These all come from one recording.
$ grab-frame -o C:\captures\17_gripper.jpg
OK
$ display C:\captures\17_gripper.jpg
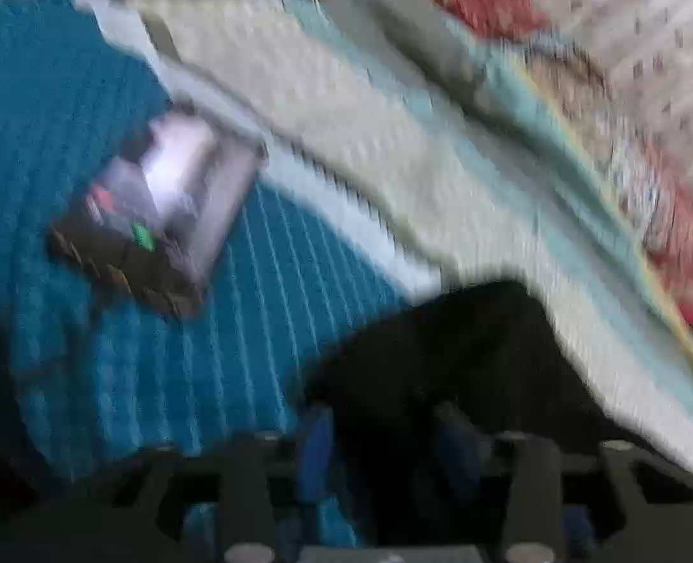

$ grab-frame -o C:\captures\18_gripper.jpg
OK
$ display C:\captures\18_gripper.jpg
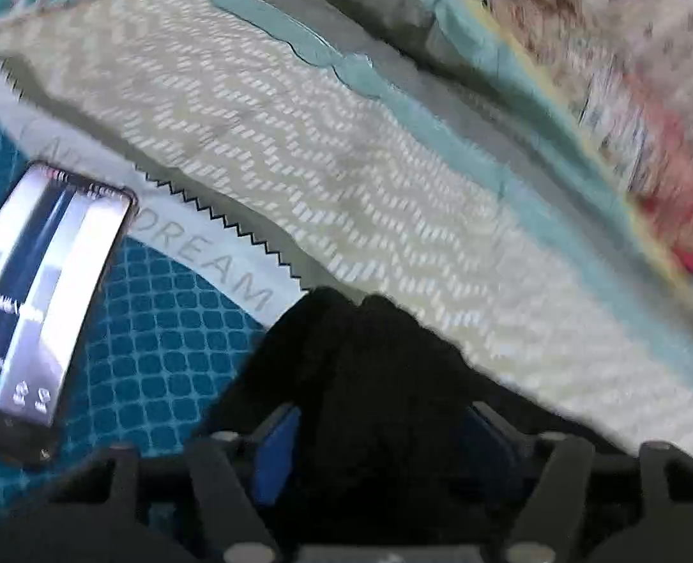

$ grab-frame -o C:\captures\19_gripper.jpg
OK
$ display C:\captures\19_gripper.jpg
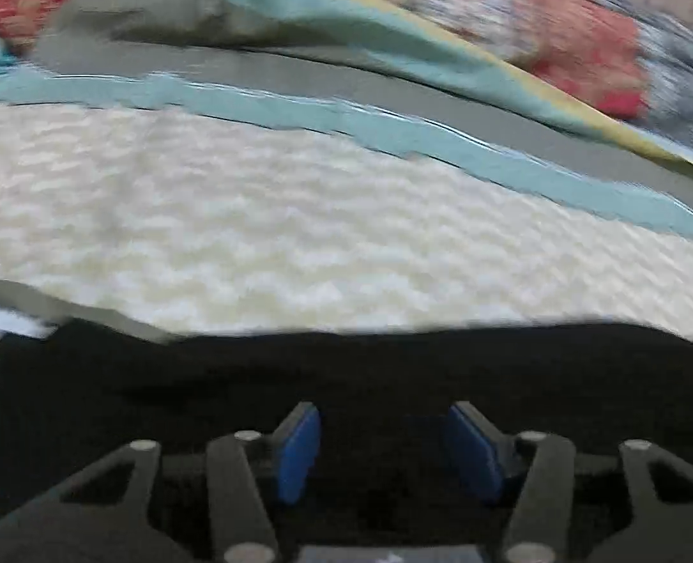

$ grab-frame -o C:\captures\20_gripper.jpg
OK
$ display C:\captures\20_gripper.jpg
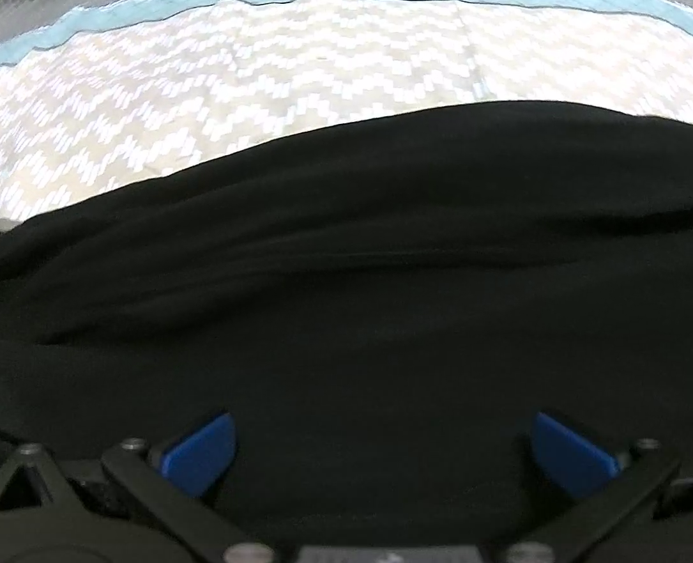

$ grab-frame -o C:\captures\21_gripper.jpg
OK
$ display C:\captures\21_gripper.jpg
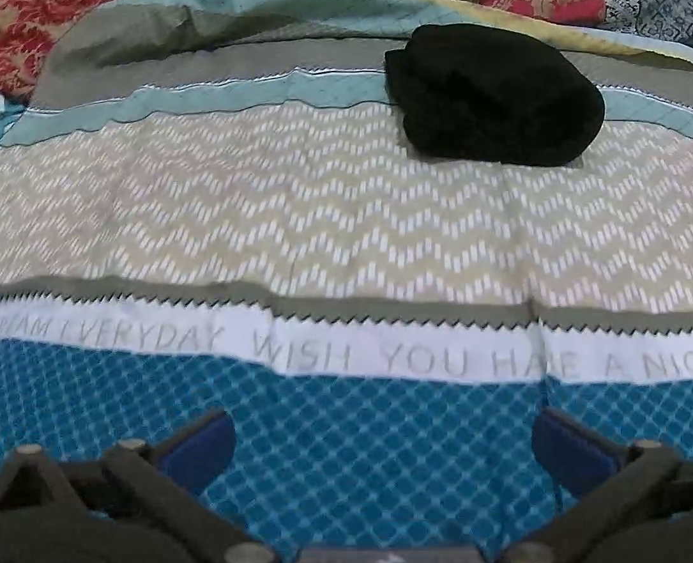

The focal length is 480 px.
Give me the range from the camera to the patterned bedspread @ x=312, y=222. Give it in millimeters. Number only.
398

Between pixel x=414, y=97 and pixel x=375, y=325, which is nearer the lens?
pixel x=375, y=325

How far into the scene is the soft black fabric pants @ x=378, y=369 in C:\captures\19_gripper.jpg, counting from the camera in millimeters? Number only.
225

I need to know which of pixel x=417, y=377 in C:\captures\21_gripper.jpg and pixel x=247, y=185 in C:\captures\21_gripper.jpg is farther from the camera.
pixel x=247, y=185 in C:\captures\21_gripper.jpg

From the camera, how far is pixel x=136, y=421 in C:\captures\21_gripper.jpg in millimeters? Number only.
285

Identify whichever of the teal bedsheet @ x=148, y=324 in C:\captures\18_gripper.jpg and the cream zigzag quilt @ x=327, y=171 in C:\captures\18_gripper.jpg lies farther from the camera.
cream zigzag quilt

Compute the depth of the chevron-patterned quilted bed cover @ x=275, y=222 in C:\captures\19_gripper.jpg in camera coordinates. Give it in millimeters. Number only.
322

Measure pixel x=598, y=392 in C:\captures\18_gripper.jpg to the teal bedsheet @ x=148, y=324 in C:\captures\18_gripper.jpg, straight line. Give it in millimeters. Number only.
376

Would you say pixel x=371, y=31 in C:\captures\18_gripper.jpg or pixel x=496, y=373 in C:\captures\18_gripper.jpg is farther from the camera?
pixel x=371, y=31 in C:\captures\18_gripper.jpg

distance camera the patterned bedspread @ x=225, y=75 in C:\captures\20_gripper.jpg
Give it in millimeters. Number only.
311

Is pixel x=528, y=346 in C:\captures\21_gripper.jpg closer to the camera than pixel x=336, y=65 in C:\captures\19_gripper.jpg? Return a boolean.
true

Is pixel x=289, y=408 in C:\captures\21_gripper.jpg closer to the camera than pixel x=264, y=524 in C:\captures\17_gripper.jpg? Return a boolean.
false

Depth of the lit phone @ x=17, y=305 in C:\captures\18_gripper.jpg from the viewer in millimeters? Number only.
174

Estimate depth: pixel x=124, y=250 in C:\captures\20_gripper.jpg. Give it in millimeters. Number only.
198

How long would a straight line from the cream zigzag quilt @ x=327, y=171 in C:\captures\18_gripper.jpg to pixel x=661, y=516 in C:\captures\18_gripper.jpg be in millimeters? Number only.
334

